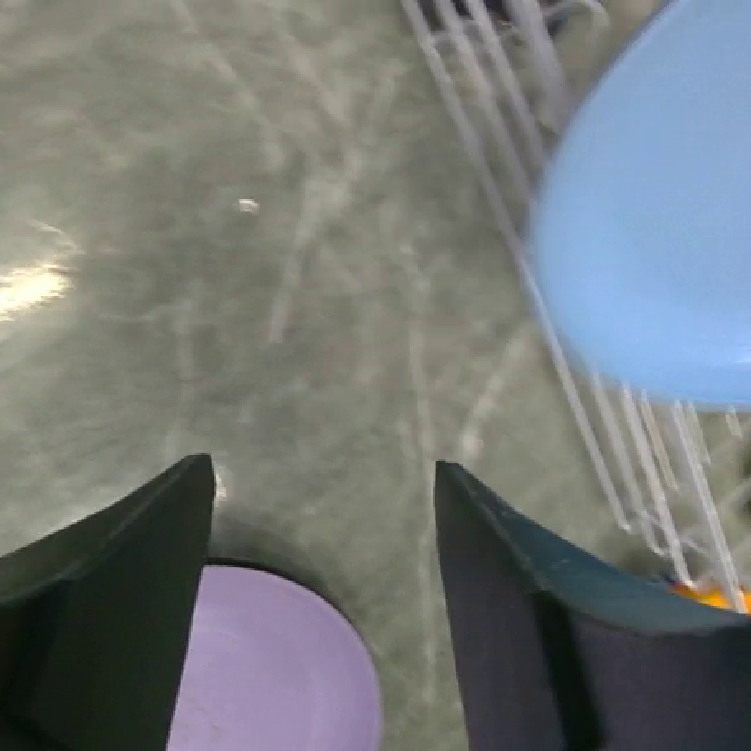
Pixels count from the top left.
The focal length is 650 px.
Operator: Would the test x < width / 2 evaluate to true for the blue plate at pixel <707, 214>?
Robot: No
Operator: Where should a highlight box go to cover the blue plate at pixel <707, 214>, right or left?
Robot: Right
